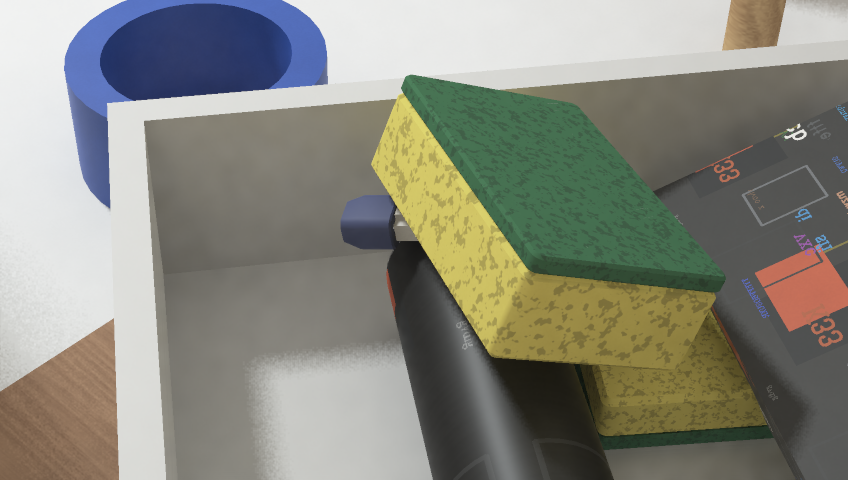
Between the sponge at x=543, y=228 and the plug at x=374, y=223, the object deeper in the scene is the plug.
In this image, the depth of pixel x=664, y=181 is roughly 578 millimeters.
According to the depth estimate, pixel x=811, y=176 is 522 millimeters from the camera.
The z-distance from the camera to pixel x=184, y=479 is 490 millimeters.
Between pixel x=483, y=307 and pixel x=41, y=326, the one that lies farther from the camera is pixel x=41, y=326.
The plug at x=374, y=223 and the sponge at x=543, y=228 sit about 88 millimeters from each other.
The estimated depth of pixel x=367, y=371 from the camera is 528 millimeters.
